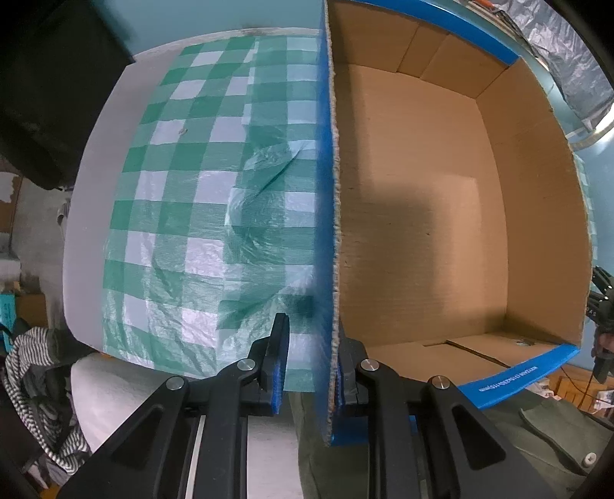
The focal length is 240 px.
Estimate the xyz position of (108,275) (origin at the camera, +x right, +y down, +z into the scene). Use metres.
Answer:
(-0.198, 0.017, 0.174)

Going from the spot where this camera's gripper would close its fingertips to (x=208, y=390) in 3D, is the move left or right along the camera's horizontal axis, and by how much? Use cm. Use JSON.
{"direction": "left", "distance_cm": 3.3}

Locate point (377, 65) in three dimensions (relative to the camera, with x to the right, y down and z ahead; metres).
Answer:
(0.082, -0.220, 0.193)

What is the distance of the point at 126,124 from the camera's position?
0.184 metres

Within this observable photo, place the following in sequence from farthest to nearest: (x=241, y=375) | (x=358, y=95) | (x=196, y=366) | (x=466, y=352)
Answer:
1. (x=358, y=95)
2. (x=196, y=366)
3. (x=466, y=352)
4. (x=241, y=375)

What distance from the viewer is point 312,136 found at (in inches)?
7.40

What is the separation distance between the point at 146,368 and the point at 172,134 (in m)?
0.234

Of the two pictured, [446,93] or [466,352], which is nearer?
[466,352]

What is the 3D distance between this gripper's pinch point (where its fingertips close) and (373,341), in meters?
0.083

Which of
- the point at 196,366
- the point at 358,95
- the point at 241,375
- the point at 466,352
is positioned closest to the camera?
the point at 241,375

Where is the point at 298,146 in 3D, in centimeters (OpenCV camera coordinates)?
(-0.6, -9.7, 18.7)

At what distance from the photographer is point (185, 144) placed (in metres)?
0.185

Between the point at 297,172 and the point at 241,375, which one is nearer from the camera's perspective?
the point at 241,375

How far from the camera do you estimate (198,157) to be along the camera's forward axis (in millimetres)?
185

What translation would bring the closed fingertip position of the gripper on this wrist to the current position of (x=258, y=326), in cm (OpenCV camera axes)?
(-3.7, 1.9, 4.8)

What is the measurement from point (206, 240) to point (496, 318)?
0.981 ft

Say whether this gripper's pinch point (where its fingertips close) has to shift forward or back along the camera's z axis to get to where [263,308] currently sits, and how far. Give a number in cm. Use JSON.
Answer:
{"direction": "forward", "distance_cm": 4.9}

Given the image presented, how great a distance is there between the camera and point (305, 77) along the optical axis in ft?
0.632

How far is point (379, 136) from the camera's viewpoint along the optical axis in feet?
0.630

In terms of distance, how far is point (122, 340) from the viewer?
0.562 ft

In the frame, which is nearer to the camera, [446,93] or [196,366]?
[196,366]

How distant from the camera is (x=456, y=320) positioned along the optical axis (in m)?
0.185

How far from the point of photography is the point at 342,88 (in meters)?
0.194

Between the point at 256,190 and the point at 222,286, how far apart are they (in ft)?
0.269

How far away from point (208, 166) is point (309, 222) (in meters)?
0.104

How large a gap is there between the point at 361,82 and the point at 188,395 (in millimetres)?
287

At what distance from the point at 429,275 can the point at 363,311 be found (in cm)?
6.8
